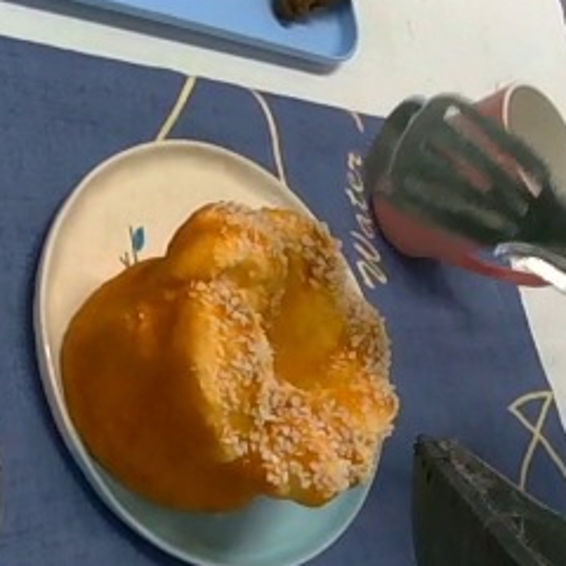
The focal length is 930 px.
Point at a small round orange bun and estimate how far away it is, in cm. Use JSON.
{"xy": [222, 366], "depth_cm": 32.7}
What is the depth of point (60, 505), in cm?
36.5
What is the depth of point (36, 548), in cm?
35.4
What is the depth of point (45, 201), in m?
0.40
